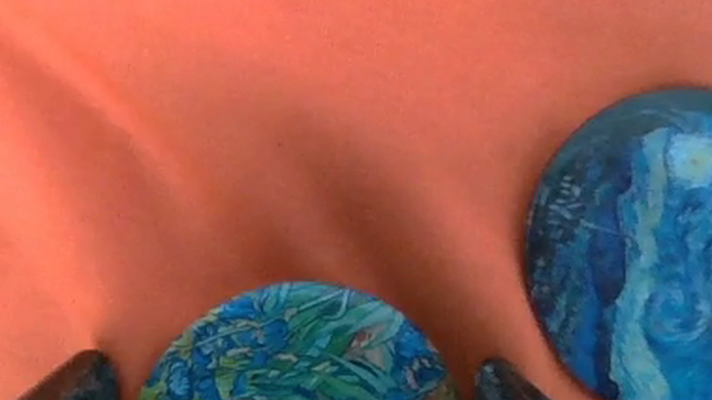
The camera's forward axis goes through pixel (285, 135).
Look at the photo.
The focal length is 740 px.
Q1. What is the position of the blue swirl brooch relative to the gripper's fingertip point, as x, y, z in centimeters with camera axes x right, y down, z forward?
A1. (5.1, -1.7, -0.4)

